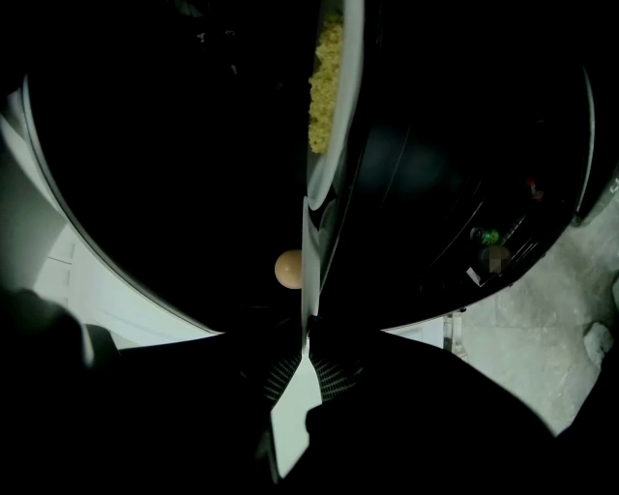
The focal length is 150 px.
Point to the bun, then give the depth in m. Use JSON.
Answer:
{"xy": [287, 270], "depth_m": 0.140}

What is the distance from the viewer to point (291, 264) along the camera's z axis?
0.140m

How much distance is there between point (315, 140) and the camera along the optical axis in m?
0.085

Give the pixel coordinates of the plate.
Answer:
[340, 131]

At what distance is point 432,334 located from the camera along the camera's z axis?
0.557m
